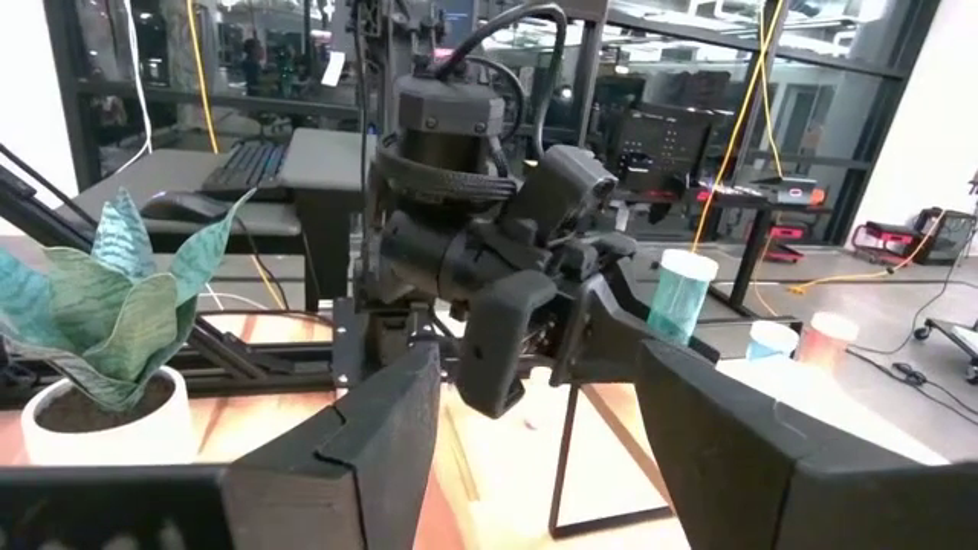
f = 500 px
measured fingertip distance to the plant (m): 0.334
